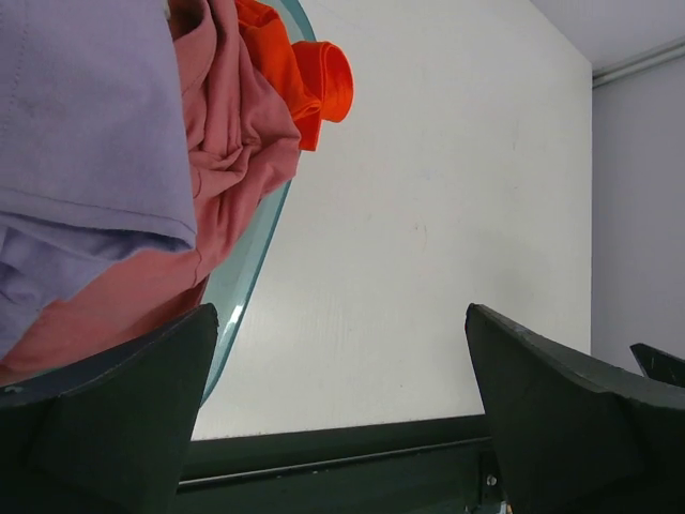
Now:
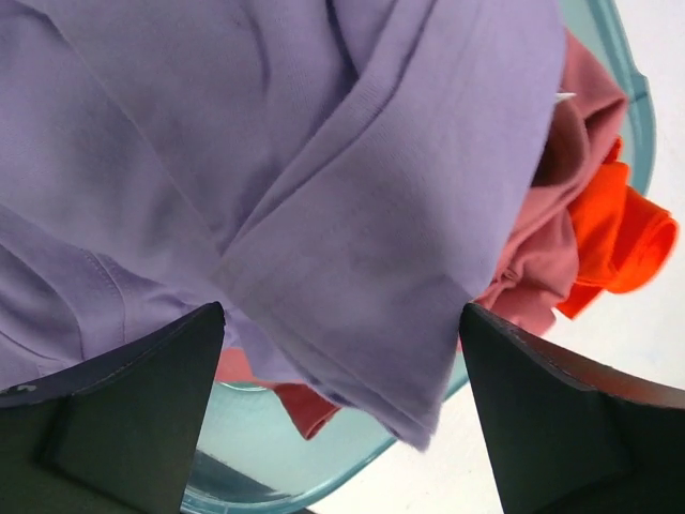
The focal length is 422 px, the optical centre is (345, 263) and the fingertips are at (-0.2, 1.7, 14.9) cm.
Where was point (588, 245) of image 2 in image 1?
[284, 87]
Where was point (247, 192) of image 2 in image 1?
out of view
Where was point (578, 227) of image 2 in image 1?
[272, 78]
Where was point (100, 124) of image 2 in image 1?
out of view
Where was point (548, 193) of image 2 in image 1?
[197, 39]
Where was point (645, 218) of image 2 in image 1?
[316, 53]
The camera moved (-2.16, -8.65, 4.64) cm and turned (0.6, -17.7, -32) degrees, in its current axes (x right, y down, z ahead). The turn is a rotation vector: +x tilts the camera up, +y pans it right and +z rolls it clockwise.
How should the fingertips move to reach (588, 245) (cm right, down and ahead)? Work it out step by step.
In image 1: (284, 87)
Lens distortion: small
Corrected for the turn = (284, 87) rotated by (-0.6, 17.7, 32) degrees = (514, 116)
Disparity in y = 116 − 245 = -129 px
Pixels from centre = 116 − 263 = -147 px
Depth = (focal length × move down − pixels from centre × move ahead) ÷ disparity = (422 × (-8.65) − (-147) × 4.64) ÷ (-129) = (-3650.3 − (-682.08)) ÷ (-129) = -2968.22 ÷ (-129) = 23.0 cm
Right of the camera ≈ 13.4 cm
Down from the camera ≈ -1.0 cm
Offset = (right, down, depth) − fingertips = (13.4, -1.0, 23.0) − (-0.2, 1.7, 14.9) = (13.6, -2.7, 8.1) cm
Between the fingers? no
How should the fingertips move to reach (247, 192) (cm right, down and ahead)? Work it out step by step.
In image 1: out of view, so can't triangulate
Estimated depth ≈ 13.1 cm
Right of the camera = (x − centre x) × depth ÷ focal length = (247 − 345) × 13.1 ÷ 422 = -3.0 cm
Down from the camera = (y − centre y) × depth ÷ focal length = (192 − 263) × 13.1 ÷ 422 = -2.2 cm
Offset = (right, down, depth) − fingertips = (-3.0, -2.2, 13.1) − (-0.2, 1.7, 14.9) = (-2.8, -3.9, -1.8) cm
Between the fingers? no
